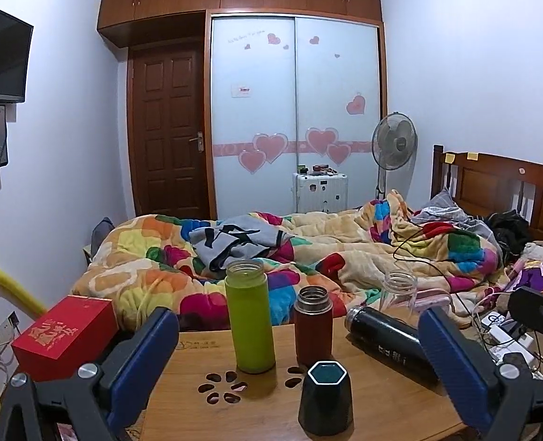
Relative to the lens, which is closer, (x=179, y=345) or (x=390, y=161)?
(x=179, y=345)

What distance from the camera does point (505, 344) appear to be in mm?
538

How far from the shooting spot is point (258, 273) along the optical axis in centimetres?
40.1

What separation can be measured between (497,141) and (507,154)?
11.2 centimetres

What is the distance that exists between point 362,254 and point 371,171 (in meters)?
1.852

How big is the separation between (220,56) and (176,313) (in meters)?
2.168

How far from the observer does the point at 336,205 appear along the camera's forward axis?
208.6 centimetres

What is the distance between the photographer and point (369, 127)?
95.61 inches

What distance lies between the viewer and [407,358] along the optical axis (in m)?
0.377

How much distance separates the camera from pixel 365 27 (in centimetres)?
213.6

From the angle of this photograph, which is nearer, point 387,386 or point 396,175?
point 387,386

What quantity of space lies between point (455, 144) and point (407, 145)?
42.7 centimetres

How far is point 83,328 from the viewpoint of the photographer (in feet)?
1.670

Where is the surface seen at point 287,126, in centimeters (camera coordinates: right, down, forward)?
(12.8, -79.8, 236.5)

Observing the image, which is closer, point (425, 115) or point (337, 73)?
point (425, 115)

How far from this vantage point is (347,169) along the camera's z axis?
250.4cm

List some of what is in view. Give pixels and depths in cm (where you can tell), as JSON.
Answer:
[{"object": "dark hexagonal cup", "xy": [326, 399], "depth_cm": 28.7}, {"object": "colourful blanket", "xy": [299, 248], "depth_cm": 104.3}, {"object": "red box", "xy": [63, 338], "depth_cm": 45.9}, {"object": "green bottle", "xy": [248, 316], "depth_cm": 39.9}, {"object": "clear glass jar", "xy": [398, 293]}, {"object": "brown flask", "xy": [313, 329], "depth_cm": 41.5}]

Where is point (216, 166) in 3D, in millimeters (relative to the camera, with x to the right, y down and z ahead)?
(-473, -456, 2396)
